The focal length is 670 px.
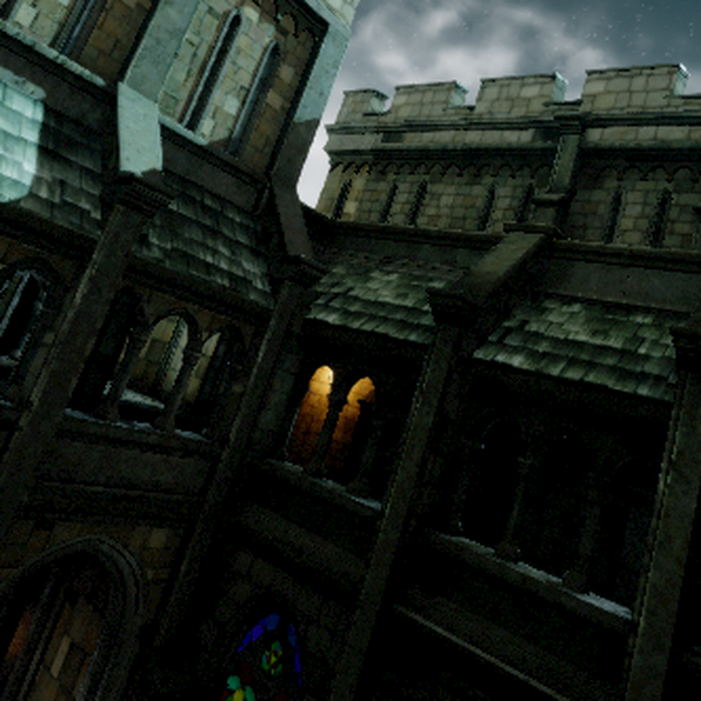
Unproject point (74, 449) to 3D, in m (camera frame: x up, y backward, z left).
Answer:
(-1.22, -10.04, 3.66)

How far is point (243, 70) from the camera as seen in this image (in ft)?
39.2

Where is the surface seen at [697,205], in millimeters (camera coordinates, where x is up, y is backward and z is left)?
(2669, -11584, -6462)

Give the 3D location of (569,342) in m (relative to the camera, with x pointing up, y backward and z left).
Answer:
(0.14, -9.23, -3.08)

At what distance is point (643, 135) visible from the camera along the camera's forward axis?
43.0ft

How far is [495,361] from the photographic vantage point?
941cm

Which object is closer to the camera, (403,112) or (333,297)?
(333,297)

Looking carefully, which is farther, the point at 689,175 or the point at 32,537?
the point at 689,175

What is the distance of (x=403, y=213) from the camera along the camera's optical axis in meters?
17.4

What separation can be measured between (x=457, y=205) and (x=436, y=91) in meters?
3.64

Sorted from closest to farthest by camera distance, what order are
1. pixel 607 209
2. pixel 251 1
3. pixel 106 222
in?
pixel 106 222 → pixel 251 1 → pixel 607 209

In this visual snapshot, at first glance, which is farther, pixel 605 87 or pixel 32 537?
pixel 605 87

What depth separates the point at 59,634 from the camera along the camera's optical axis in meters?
13.5

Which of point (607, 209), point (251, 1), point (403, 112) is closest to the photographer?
point (251, 1)

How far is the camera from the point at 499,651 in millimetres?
8505

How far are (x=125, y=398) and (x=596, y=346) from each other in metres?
12.5

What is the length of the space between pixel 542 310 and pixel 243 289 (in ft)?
15.8

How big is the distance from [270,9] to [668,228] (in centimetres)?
886

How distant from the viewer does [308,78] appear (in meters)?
12.7

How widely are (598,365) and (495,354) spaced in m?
1.47

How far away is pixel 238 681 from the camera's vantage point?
55.0ft

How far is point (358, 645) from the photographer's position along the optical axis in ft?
30.9

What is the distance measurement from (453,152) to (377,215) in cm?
275
